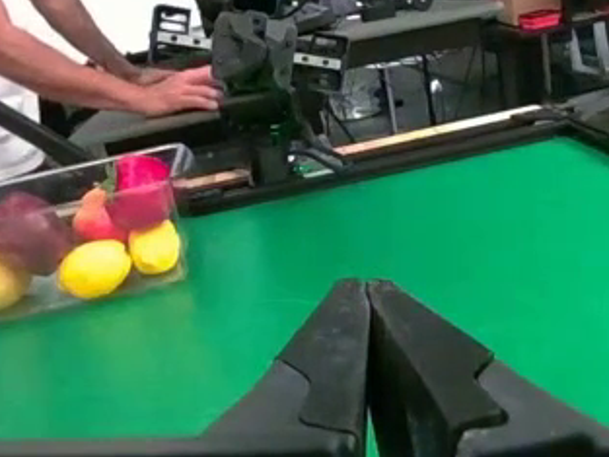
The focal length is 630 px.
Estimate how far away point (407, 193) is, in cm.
71.1
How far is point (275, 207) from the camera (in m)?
0.754
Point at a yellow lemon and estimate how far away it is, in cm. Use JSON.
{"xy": [96, 265], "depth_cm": 57.4}
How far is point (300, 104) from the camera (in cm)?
79.4
